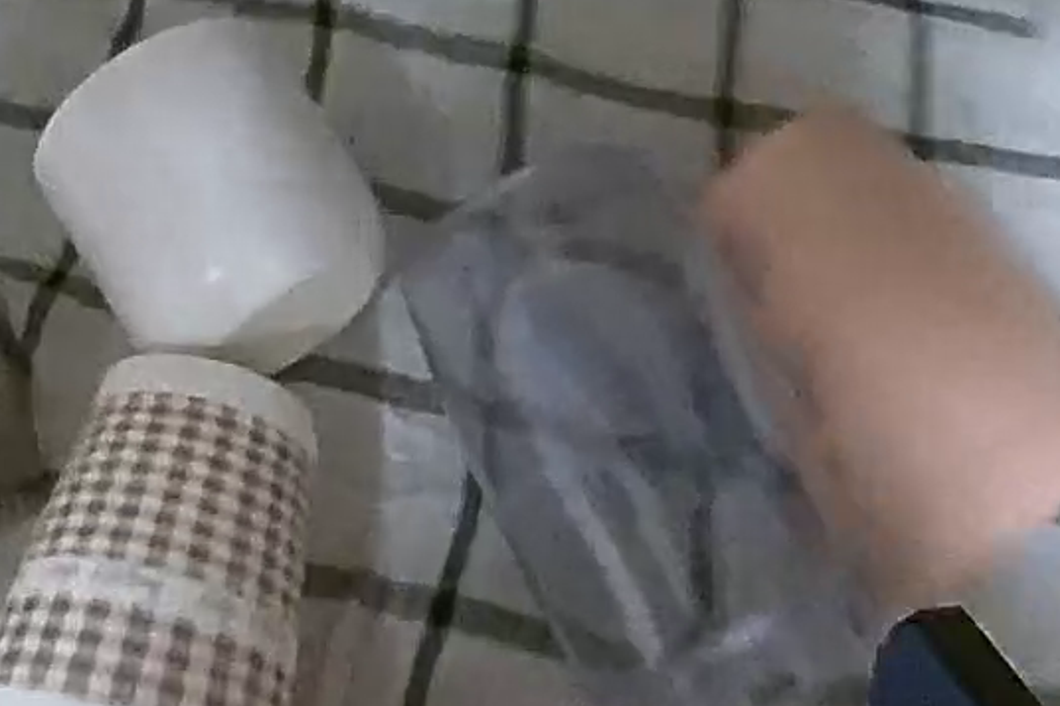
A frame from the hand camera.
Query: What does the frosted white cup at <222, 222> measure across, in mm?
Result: 63 mm.
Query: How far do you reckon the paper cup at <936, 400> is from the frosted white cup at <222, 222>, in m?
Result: 0.156 m.
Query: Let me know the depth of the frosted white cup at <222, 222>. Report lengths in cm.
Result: 26.0 cm.
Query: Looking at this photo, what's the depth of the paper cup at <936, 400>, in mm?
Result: 233 mm.
